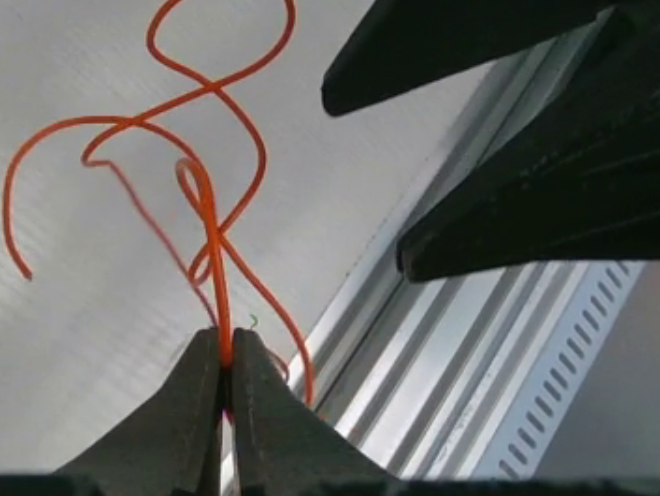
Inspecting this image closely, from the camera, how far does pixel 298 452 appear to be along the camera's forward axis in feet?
0.269

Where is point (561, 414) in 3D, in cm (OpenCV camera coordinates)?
(13.9, 10.2, 45.8)

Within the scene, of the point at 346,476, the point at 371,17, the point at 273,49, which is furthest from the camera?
the point at 273,49

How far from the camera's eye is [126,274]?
1.025 ft

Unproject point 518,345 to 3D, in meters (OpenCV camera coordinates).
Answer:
(0.107, 0.058, 0.437)

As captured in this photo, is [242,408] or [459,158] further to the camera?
[459,158]

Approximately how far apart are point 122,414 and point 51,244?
0.082 metres

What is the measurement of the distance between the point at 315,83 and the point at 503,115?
128mm

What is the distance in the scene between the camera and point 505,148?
0.139 metres

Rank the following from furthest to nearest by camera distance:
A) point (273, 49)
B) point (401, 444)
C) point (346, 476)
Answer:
1. point (401, 444)
2. point (273, 49)
3. point (346, 476)

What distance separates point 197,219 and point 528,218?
8.55 inches

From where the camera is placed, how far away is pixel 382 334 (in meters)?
0.386

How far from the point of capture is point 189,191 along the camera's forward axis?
313 mm

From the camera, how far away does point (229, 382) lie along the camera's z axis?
0.112 m

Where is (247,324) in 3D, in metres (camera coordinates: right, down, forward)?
(-0.042, 0.038, 0.345)

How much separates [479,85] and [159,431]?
14.82 inches

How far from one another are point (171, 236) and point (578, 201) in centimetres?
22.3

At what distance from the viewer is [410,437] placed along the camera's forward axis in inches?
15.50

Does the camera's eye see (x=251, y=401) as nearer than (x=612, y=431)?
Yes

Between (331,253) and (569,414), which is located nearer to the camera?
(331,253)

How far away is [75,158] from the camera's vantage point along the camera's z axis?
0.994 ft

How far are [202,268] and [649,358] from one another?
32.6cm

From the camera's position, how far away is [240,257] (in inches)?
13.39
